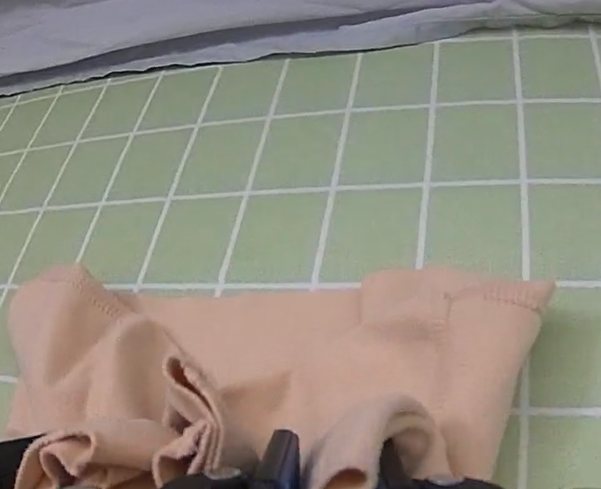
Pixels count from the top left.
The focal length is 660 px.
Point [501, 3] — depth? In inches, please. About 12 inches from the camera.
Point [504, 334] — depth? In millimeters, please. It's about 168 millimeters away.
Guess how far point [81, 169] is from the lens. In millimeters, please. The depth is 330 millimeters.
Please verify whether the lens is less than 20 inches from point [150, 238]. yes
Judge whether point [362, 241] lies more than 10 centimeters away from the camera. yes
